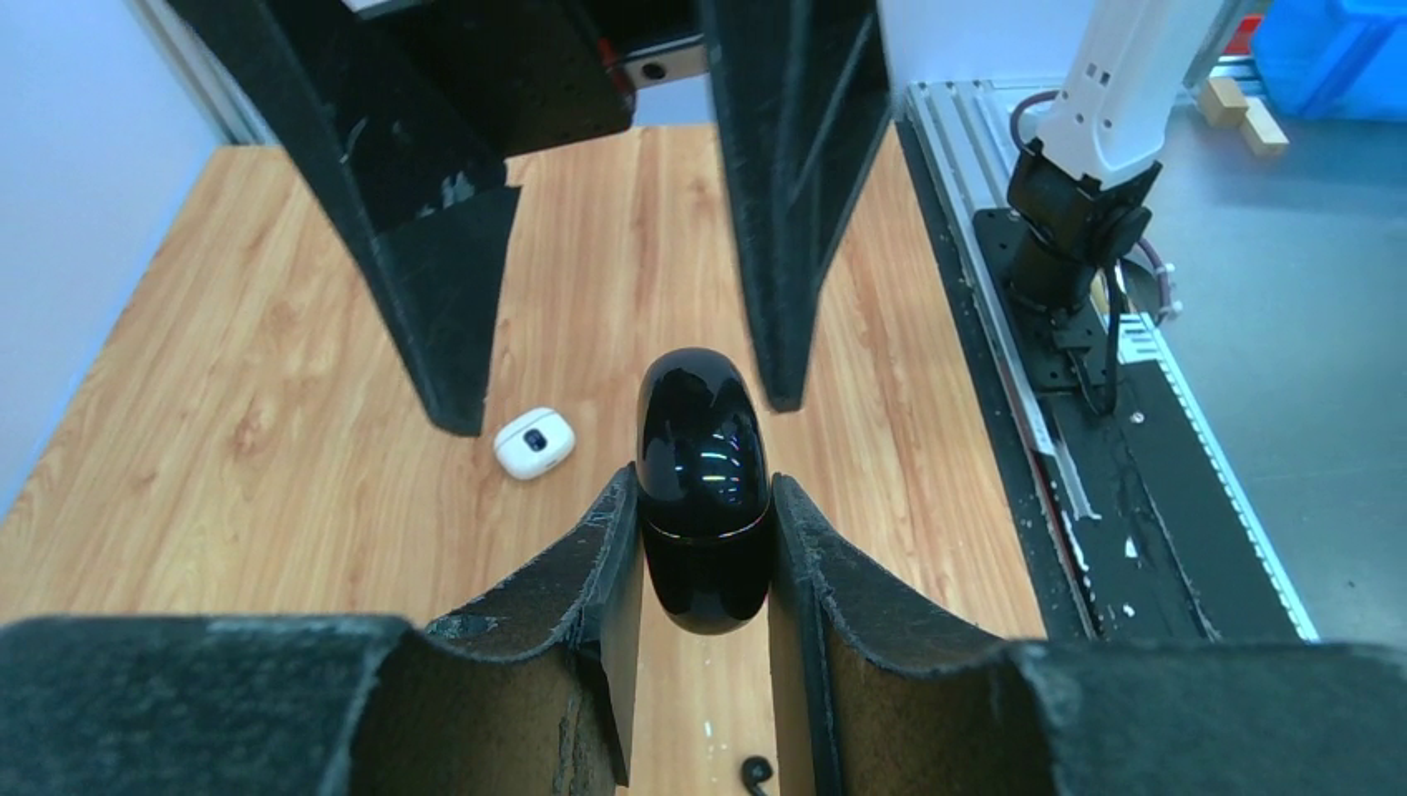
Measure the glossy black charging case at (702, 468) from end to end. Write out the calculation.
True span ≈ 5.3 cm
Opposite edges: (693, 347), (715, 634)
Span in pixels = sqrt((715 - 693)^2 + (634 - 347)^2) = 288 px
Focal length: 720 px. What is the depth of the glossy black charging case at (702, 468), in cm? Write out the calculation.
Depth = focal length * true span / span in pixels = 720 * 5.3 / 288 = 13.2 cm
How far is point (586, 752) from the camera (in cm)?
6.9
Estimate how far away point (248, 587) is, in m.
0.469
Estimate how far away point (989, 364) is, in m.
0.577
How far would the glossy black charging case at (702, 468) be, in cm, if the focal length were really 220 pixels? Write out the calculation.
Depth = focal length * true span / span in pixels = 220 * 5.3 / 288 = 4.0 cm
